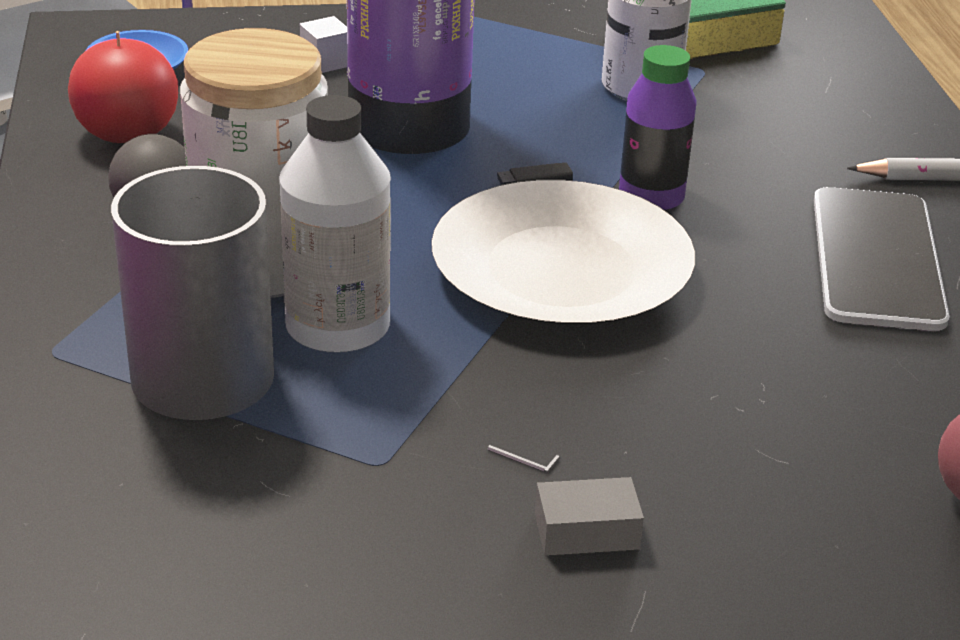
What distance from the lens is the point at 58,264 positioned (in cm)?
102.0

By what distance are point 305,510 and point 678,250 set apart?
31.8cm

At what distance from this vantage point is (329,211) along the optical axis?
0.899 m

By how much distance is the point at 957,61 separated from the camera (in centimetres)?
297.0

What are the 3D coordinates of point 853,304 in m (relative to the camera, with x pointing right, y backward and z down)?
(0.228, -0.999, -0.009)

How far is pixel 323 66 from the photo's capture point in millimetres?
1246

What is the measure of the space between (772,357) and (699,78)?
14.23 inches

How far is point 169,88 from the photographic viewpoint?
1125mm

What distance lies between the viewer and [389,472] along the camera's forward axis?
2.848ft

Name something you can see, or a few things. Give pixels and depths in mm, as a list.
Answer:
- hex key (525, 461): 876 mm
- phone (878, 260): 1041 mm

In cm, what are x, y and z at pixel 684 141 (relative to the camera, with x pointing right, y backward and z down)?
(13.5, -107.5, -11.8)

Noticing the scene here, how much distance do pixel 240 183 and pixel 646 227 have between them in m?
0.289

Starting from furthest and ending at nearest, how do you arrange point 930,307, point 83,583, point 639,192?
point 639,192 → point 930,307 → point 83,583

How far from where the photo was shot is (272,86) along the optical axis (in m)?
0.915

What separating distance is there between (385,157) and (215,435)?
12.58 inches

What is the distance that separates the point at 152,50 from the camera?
112.7cm

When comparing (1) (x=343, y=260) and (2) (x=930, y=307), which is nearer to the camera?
(1) (x=343, y=260)

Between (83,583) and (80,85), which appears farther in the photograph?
(80,85)
